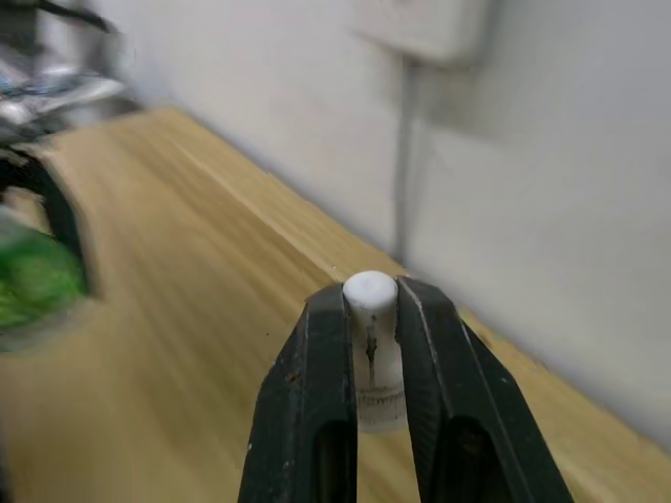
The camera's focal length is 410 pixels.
Query: Looking at this photo, what's the depth of point (262, 424)? Tell me briefly.
Result: Roughly 6 cm.
Query: Give the depth of point (410, 118) relative to the camera. Tell me briefly.
Result: Roughly 32 cm from the viewpoint.
Query: I need the depth offset of point (312, 92) relative to point (339, 301), please. Tell me briefly.
Result: 33 cm.
Query: What is the distance between point (262, 424) and point (339, 301), measured point to point? Answer in a sentence.
Result: It comes to 3 cm.
Query: How do point (434, 127) and point (133, 155) compare, which is closer to the camera? Answer in a sentence.
Result: It's point (434, 127).
Query: Find the depth of point (217, 242). Answer in a sentence.
Result: It's about 39 cm away.
Query: distance between point (312, 92) and point (434, 127)? Tell me briefly.
Result: Approximately 16 cm.
Query: Kindly provide the distance between point (217, 242) and point (410, 118). Answer in a sentence.
Result: It's about 21 cm.
